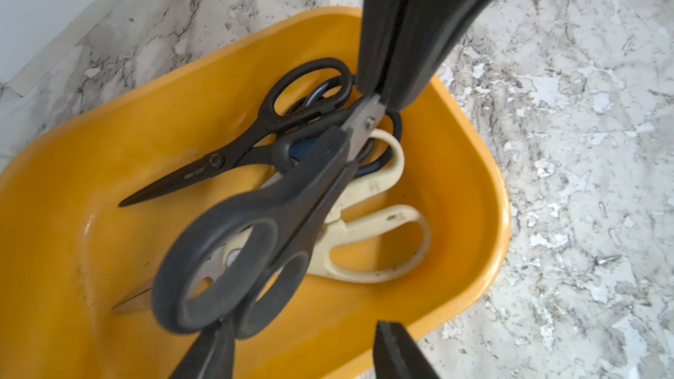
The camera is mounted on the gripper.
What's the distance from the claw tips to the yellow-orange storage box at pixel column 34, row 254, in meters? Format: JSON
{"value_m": 0.174}
